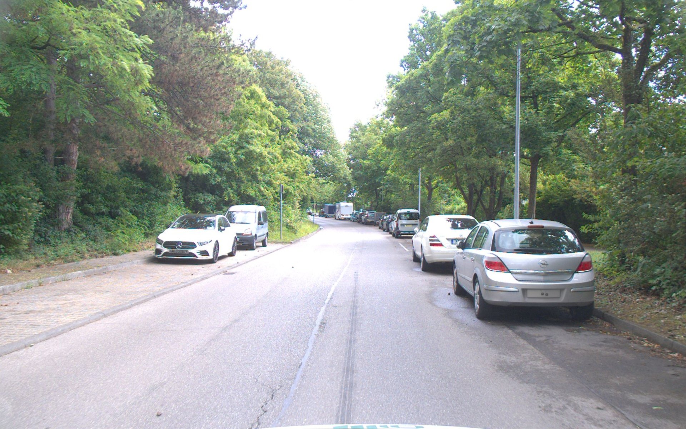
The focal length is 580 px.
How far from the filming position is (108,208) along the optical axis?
20893 millimetres

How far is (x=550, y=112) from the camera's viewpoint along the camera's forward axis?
20981 millimetres

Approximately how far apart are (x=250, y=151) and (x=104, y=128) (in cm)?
1603

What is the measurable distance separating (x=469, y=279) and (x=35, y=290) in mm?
7936

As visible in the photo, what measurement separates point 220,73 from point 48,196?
5.97m

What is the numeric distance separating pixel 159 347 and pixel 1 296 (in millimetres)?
5151

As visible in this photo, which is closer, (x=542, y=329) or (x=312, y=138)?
(x=542, y=329)

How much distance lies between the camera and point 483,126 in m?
20.7

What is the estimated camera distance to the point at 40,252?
50.5 feet

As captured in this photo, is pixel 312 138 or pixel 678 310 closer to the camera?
pixel 678 310

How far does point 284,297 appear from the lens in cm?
1067

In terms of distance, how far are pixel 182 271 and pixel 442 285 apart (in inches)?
266

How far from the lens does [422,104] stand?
27.3 m

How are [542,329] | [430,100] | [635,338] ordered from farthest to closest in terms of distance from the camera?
[430,100] → [542,329] → [635,338]

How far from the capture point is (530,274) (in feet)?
27.1

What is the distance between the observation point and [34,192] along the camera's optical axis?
14.5m

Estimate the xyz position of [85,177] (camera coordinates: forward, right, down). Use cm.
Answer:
(1978, -901, -108)

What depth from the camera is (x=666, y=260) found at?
30.3ft

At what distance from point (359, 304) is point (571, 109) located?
1219 cm

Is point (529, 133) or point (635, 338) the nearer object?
point (635, 338)

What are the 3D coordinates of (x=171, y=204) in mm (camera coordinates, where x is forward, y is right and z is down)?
(26912, -8267, -303)

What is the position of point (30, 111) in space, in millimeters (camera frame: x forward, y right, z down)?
(16086, -8863, -2657)

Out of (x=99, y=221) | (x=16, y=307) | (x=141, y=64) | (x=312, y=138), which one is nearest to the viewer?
(x=16, y=307)
